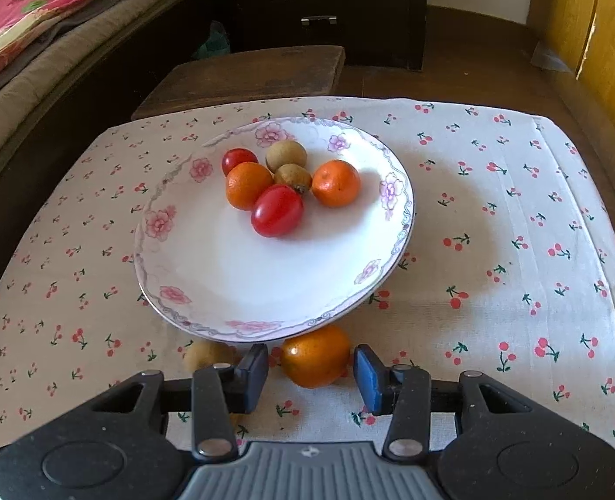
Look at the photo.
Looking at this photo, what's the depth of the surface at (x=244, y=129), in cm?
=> 25.6 cm
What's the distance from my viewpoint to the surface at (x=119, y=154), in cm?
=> 33.3 cm
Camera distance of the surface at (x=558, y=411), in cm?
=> 12.8 cm
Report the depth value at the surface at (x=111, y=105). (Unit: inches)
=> 17.7 in
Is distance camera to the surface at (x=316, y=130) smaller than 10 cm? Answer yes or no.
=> no
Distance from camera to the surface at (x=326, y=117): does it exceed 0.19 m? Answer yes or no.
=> yes
